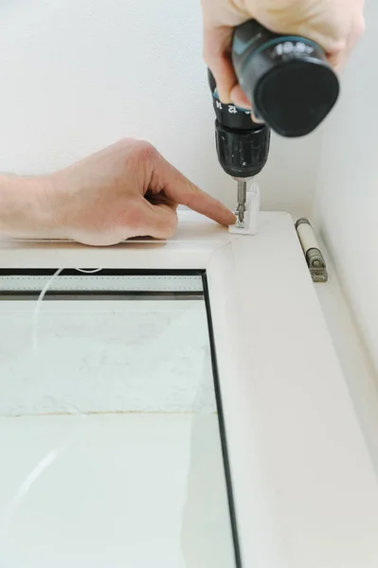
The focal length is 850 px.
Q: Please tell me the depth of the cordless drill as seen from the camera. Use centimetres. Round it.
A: Approximately 72 cm.
